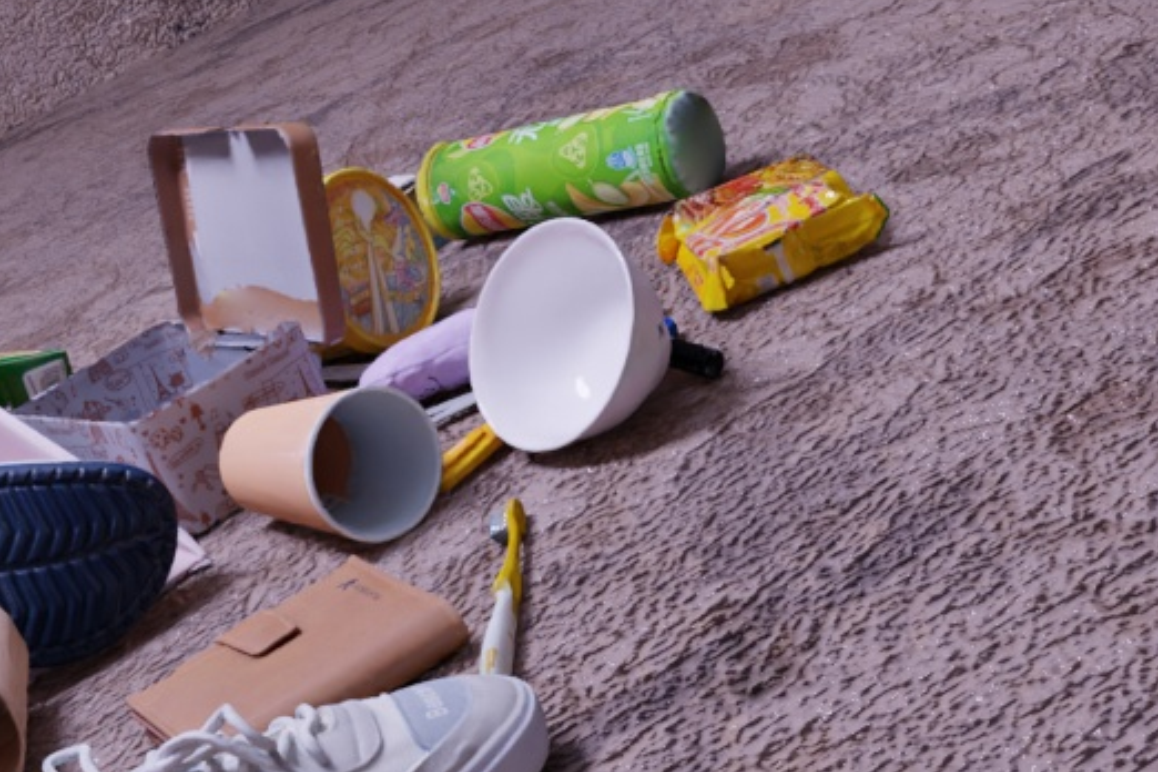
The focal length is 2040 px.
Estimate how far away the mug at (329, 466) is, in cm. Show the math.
Endpoints: (217, 466), (441, 466)
Actual size ≈ 11.7 cm
Size in the image = 441 - 217 = 224 px
Distance = focal length × actual size / size in the image = 2040 × 11.7 / 224 = 106.6 cm
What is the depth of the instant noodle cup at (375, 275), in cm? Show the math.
Endpoints: (365, 168), (365, 358)
Actual size ≈ 12.2 cm
Size in the image = 358 - 168 = 190 px
Distance = focal length × actual size / size in the image = 2040 × 12.2 / 190 = 131.0 cm
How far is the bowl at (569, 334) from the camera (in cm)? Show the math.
Endpoints: (564, 217), (563, 448)
Actual size ≈ 11.8 cm
Size in the image = √((564 - 563)² + (448 - 217)²) = 231 px
Distance = focal length × actual size / size in the image = 2040 × 11.8 / 231 = 104.2 cm
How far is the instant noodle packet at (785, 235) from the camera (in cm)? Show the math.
Endpoints: (683, 278), (876, 195)
Actual size ≈ 11.7 cm
Size in the image = √((876 - 683)² + (278 - 195)²) = 210 px
Distance = focal length × actual size / size in the image = 2040 × 11.7 / 210 = 113.7 cm
